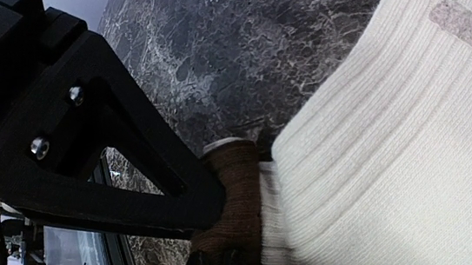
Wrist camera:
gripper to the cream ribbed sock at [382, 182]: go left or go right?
right
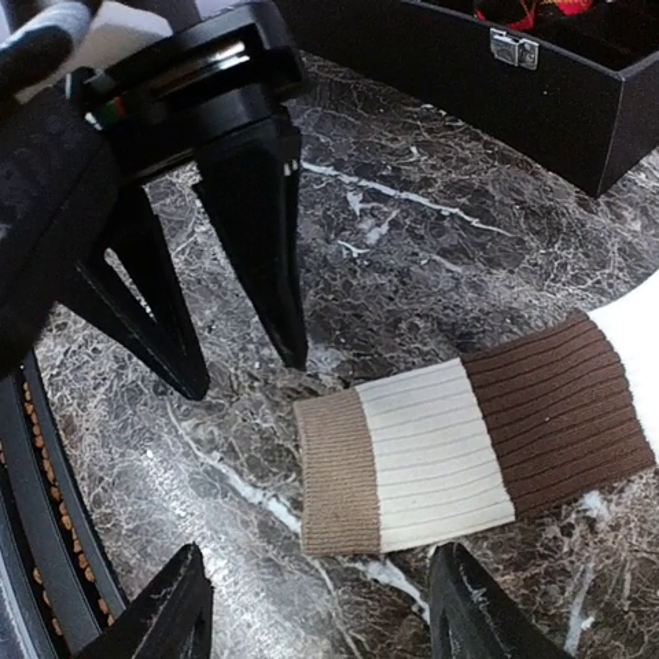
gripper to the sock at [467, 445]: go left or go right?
right
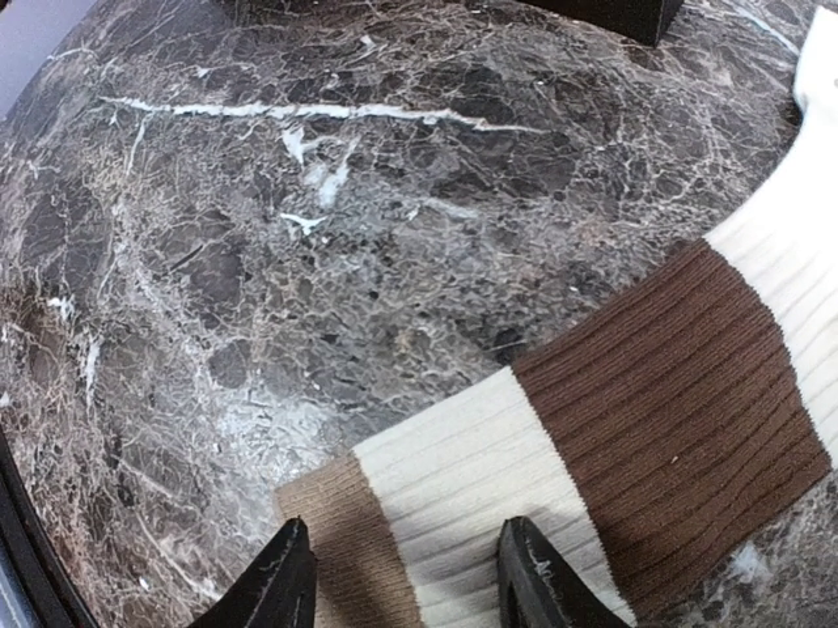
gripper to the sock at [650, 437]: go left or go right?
right
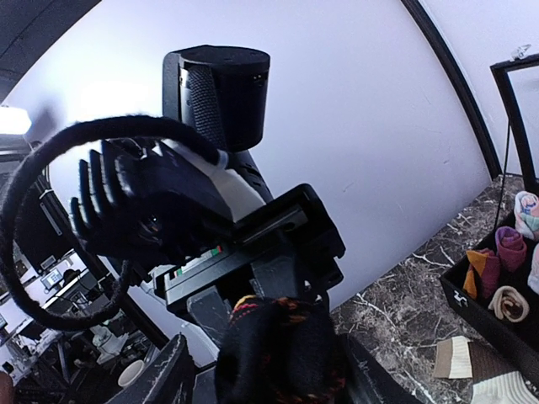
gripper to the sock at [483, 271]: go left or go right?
right
